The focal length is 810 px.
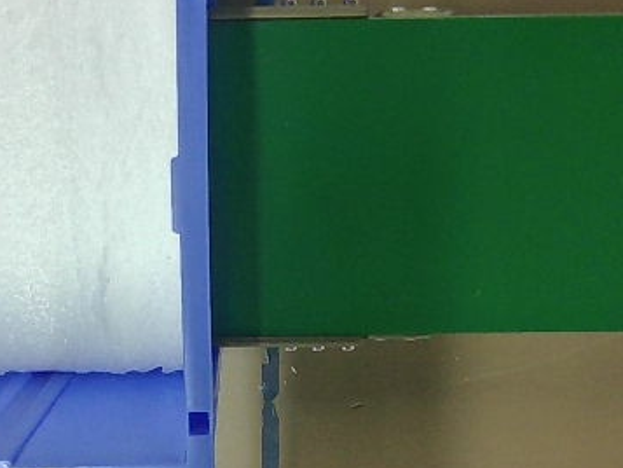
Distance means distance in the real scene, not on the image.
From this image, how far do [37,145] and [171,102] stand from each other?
0.240ft

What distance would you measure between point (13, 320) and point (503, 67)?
0.277 m

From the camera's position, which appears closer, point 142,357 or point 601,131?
point 601,131

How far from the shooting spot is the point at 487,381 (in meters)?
0.486

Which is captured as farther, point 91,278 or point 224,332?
point 91,278

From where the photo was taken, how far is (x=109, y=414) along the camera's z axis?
384 millimetres

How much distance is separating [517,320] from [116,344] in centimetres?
20.7

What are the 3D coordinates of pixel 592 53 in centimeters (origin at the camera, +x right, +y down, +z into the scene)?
(12.8, -8.2, 39.4)

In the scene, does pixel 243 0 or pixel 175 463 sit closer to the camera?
pixel 175 463

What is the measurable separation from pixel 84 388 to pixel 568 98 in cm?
27.8

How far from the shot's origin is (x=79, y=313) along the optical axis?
1.385 feet

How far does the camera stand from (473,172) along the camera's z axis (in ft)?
1.298

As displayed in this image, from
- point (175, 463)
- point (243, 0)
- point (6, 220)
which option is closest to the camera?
point (175, 463)

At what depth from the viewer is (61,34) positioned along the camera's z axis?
15.92 inches

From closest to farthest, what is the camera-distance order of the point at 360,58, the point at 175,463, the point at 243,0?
the point at 175,463
the point at 360,58
the point at 243,0

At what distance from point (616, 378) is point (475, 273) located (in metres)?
0.149

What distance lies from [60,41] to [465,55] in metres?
0.198

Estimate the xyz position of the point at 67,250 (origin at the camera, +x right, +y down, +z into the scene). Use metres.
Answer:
(-0.129, 0.008, 0.417)

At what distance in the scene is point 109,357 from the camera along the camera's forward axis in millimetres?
427

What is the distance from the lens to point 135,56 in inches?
16.11

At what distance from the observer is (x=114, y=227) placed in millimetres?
419

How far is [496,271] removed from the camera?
0.402 meters

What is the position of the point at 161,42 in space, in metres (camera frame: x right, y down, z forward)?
(-0.076, -0.096, 0.409)
